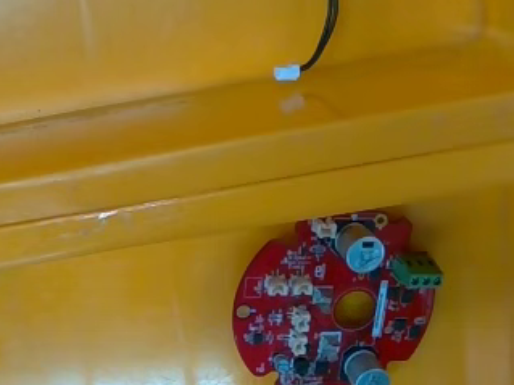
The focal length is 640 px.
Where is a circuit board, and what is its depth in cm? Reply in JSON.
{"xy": [289, 310], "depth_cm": 27.0}
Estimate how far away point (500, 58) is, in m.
0.223
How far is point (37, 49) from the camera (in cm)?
25.4
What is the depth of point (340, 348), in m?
0.281
